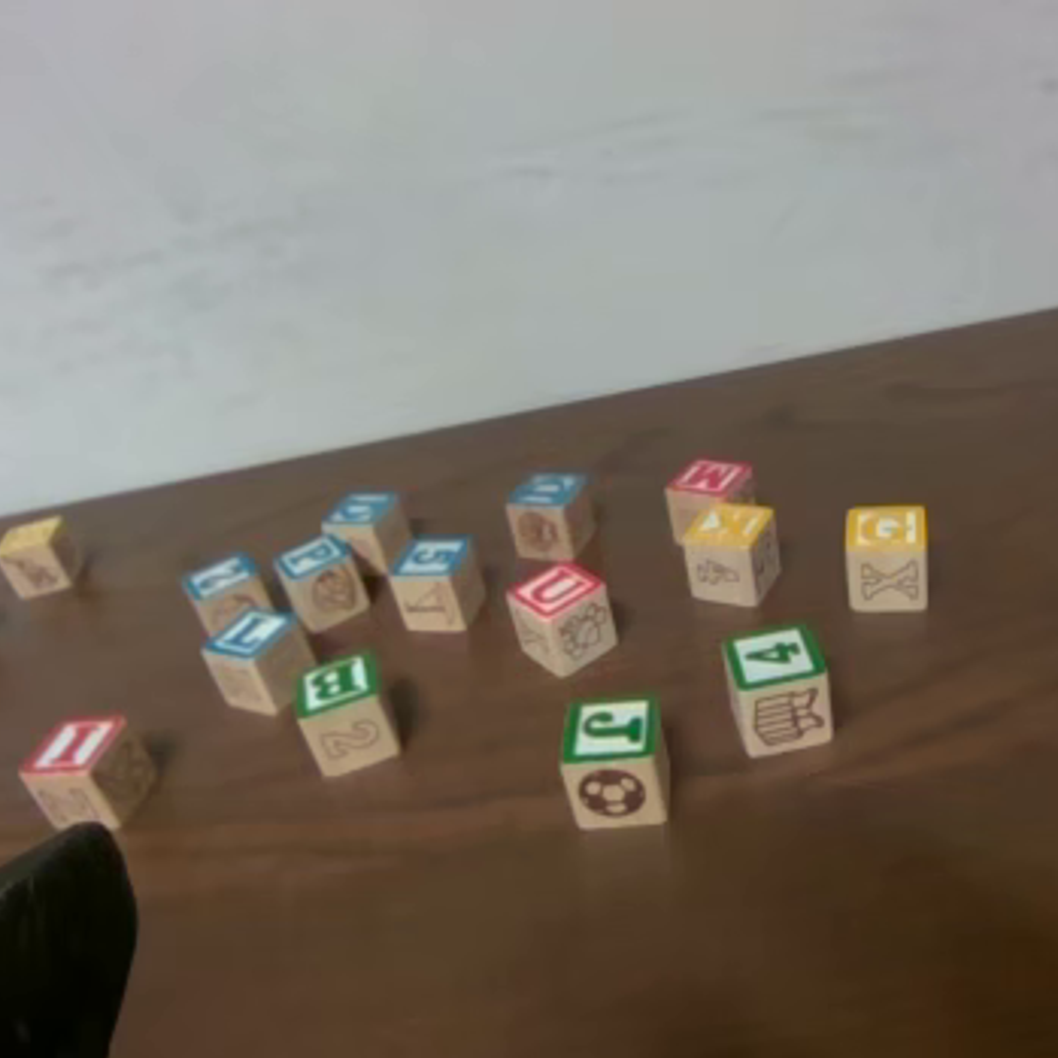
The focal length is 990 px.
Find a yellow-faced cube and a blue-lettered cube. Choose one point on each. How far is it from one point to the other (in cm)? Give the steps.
Yellow-faced cube: pixel (729, 544), depth ≈ 39.7 cm
Blue-lettered cube: pixel (319, 574), depth ≈ 44.2 cm
Offset across the image ≈ 17.9 cm
Depth offset = 44.2 − 39.7 = 4.5 cm
Total distance = √(offset across the image² + depth offset²) = √(17.9² + 4.5²) = 18.5 cm
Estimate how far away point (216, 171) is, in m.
0.547
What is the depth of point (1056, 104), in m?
0.555
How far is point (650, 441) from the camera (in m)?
0.559
